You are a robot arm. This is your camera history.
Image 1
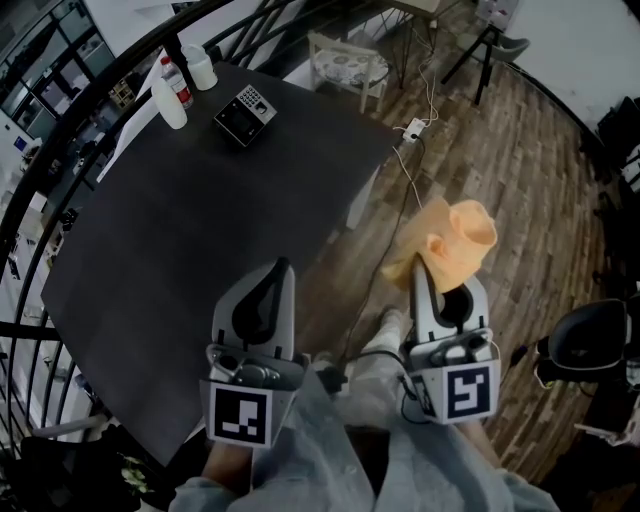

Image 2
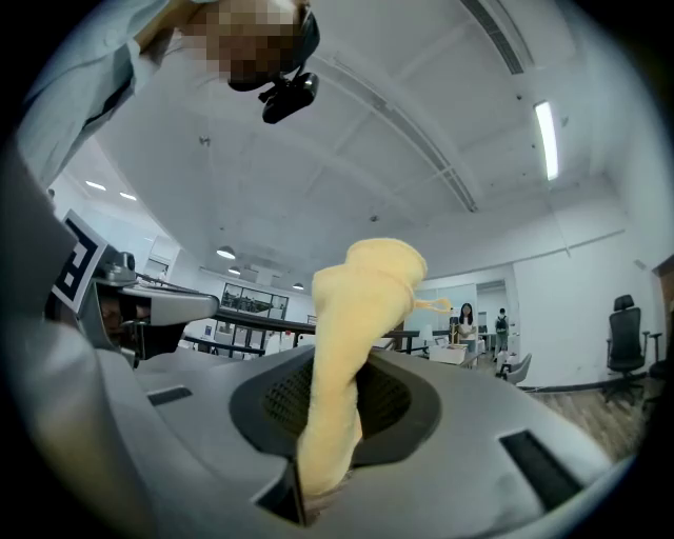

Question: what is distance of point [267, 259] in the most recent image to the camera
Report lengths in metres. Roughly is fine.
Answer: 6.6 m

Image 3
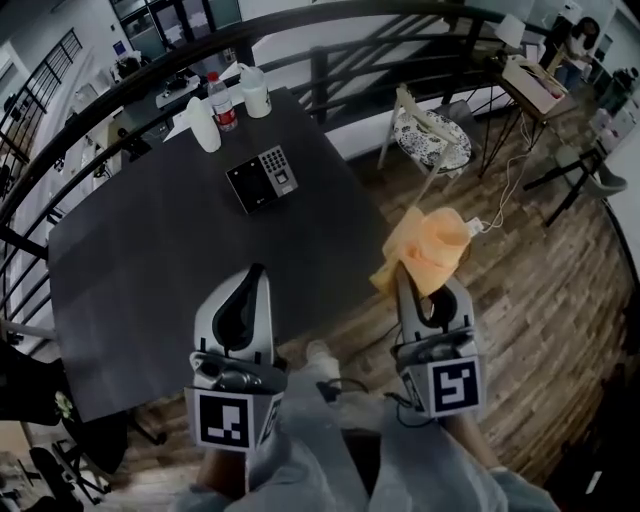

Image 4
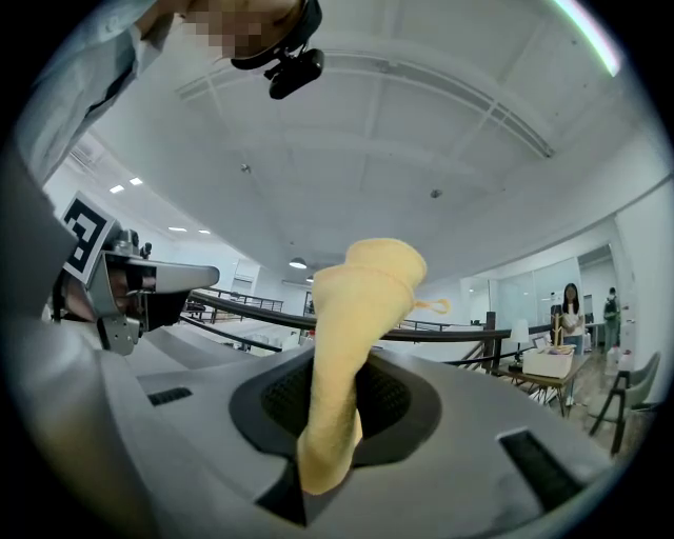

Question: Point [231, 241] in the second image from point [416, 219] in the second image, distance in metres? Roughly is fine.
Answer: 6.2 m

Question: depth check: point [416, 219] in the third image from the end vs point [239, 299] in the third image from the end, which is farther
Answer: point [239, 299] in the third image from the end

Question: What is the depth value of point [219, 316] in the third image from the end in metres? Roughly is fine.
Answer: 0.8 m

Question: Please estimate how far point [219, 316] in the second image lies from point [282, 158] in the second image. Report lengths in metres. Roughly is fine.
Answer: 2.8 m

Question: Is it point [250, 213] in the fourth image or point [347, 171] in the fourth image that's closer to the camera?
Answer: point [347, 171] in the fourth image

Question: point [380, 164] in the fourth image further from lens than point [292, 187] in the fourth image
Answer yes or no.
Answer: no

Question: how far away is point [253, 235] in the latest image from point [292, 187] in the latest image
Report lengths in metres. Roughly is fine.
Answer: 1.9 m

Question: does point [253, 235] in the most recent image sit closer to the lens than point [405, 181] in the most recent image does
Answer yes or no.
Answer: no

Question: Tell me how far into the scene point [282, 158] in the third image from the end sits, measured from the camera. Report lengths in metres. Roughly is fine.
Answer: 2.4 m

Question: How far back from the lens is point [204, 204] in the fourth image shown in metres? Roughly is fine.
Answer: 2.5 m

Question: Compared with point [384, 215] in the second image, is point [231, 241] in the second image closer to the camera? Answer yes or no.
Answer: no

